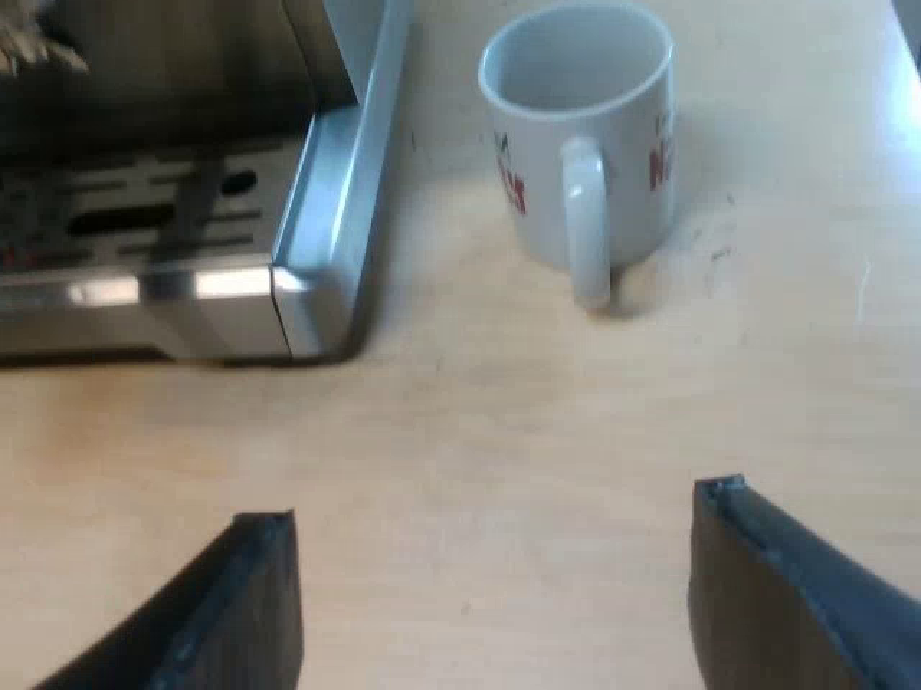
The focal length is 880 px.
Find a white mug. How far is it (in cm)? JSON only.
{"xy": [577, 89], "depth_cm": 42.0}
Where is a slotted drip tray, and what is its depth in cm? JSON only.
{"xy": [167, 204], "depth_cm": 42.1}
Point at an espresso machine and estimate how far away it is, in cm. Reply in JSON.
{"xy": [190, 183], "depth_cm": 42.7}
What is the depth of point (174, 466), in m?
0.394
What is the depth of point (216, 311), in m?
0.387
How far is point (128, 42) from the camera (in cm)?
43.0
